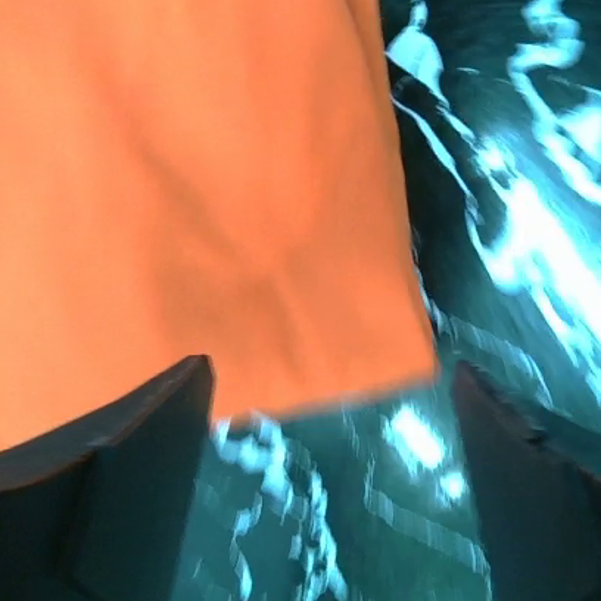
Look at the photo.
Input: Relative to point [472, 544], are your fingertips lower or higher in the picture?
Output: The fingertips are higher in the picture.
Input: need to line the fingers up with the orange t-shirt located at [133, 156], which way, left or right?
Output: From what I can see, left.
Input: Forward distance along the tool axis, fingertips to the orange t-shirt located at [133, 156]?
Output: About 71 mm.
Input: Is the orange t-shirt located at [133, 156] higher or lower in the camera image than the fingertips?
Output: In the camera image, the orange t-shirt located at [133, 156] appears higher than the fingertips.
